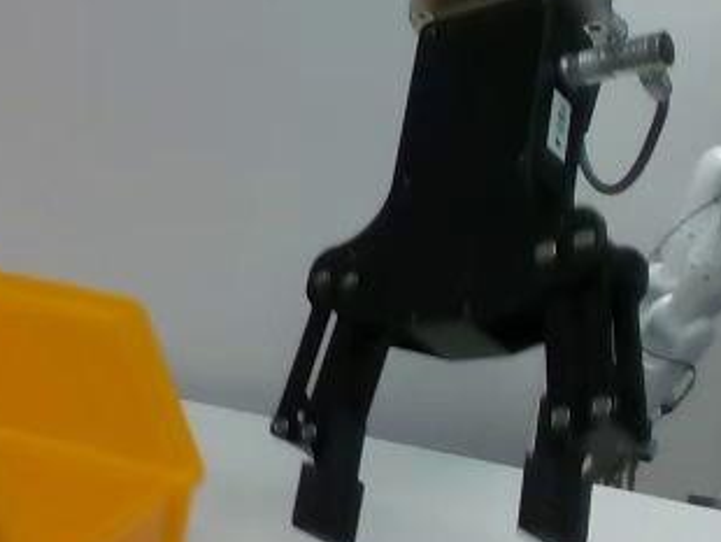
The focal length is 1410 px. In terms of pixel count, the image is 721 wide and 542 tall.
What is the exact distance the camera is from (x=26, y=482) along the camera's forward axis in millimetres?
540

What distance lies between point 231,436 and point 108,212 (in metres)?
0.166

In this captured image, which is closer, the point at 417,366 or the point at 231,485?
the point at 231,485

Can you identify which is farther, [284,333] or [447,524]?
[284,333]

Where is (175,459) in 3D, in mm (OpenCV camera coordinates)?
(-70, 71, 532)

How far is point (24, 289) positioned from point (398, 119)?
1.108 ft

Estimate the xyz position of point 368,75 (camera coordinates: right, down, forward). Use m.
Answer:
(0.005, -0.114, 0.822)

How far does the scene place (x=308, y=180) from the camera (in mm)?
836

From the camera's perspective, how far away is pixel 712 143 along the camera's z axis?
7.955ft

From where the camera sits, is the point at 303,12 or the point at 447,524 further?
the point at 303,12

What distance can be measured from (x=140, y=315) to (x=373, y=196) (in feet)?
1.050

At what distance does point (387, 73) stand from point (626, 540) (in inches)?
11.54

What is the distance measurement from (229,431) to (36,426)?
0.835 feet

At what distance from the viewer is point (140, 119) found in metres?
0.838

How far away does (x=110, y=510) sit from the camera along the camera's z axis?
0.531 m

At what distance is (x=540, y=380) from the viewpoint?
0.852m

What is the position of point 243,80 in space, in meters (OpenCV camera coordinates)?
(-0.069, -0.113, 0.828)

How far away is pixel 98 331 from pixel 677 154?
2.014 m

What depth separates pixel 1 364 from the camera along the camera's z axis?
1.777 ft

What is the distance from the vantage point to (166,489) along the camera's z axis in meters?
0.512

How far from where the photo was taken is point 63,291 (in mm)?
538
